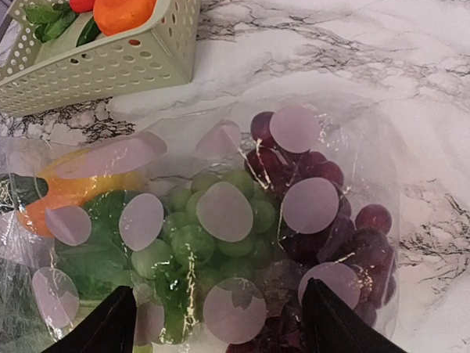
which way should the cucumber @ (90, 31) move sideways to be horizontally centered in the image? pick one please.
A: left
B: right
Answer: B: right
Which should be considered farther from the gripper's fingertips, the basket @ (147, 57) or the bag @ (286, 221)?
A: the bag
B: the basket
Answer: B: the basket
Which way does the cucumber @ (90, 31) need to move relative to the camera to reach the bag @ (286, 221), farther or closer?
A: farther
B: closer
Answer: B: closer
Should the gripper move down or up in the image if it needs to close in on the cucumber @ (90, 31)?
A: up
B: down
Answer: A: up
